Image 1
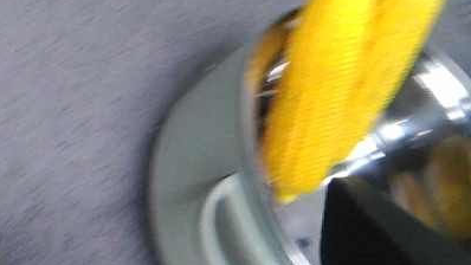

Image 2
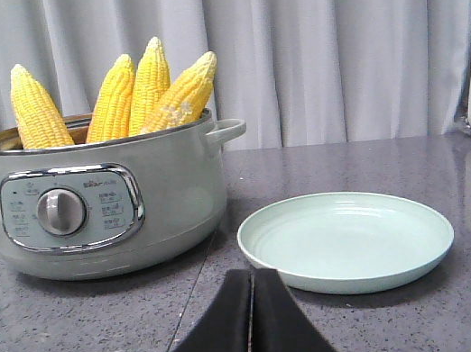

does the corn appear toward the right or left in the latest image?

Left

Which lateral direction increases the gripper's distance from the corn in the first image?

Left

